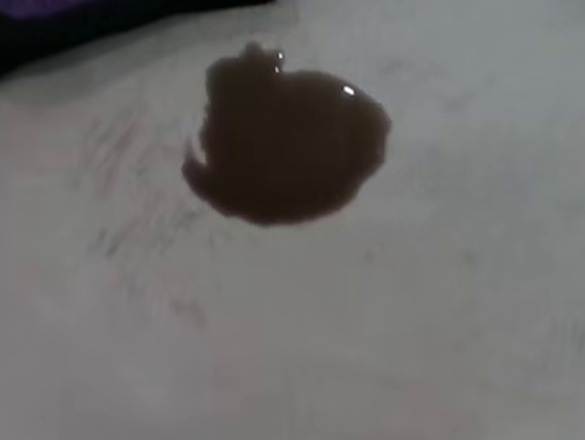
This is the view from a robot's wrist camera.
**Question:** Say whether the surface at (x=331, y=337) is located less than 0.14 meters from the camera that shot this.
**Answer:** No.

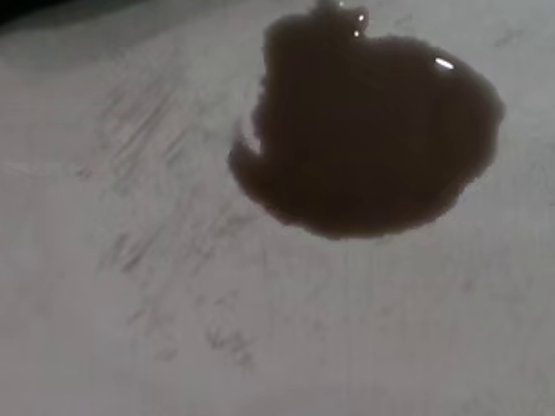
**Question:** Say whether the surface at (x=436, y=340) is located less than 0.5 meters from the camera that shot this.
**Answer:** Yes.

